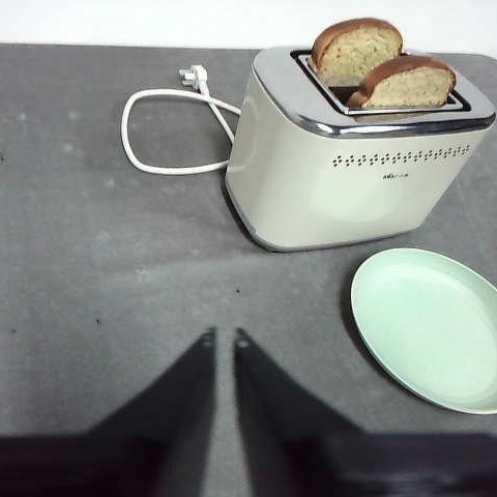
Q1. If every pixel's y were replaced by height minus y, which side would the brown crust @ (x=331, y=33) land on, right or left?
A1. Right

Q2. Turn this photo upside down. Is the brown crust then to the right or left of the gripper?
A2. Left

